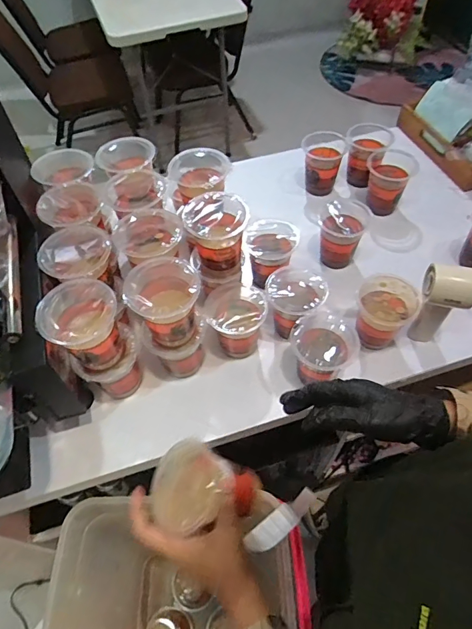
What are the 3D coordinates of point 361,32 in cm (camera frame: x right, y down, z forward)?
(69.7, -156.5, 236.5)

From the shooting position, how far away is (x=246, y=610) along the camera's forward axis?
1.342 ft

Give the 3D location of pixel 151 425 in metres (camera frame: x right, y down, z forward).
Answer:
(-0.126, 0.164, 0.627)

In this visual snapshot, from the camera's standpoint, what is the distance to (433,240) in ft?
2.609

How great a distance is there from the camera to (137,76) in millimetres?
2134

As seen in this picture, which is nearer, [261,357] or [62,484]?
[62,484]

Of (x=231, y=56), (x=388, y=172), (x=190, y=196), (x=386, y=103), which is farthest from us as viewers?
(x=386, y=103)

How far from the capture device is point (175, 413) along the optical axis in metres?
0.633

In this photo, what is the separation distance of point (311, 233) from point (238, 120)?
1705 mm

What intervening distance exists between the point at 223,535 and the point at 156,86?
2243 millimetres

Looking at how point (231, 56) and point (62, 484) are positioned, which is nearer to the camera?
point (62, 484)

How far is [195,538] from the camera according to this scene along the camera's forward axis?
1.401 ft

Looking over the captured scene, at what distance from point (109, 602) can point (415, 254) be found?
2.962 ft

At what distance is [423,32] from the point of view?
228.8 cm

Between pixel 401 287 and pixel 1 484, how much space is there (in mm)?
590

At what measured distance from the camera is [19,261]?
525 mm

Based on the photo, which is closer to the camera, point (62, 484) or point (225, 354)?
point (62, 484)

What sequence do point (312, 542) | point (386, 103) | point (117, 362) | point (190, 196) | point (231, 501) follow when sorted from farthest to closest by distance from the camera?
point (386, 103) → point (312, 542) → point (190, 196) → point (117, 362) → point (231, 501)

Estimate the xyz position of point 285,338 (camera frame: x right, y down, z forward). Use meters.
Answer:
(0.081, 0.040, 0.698)

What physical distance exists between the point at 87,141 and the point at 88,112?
161mm

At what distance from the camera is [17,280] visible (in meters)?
0.496

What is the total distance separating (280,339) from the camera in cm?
70.0

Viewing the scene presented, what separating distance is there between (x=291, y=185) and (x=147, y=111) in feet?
5.374
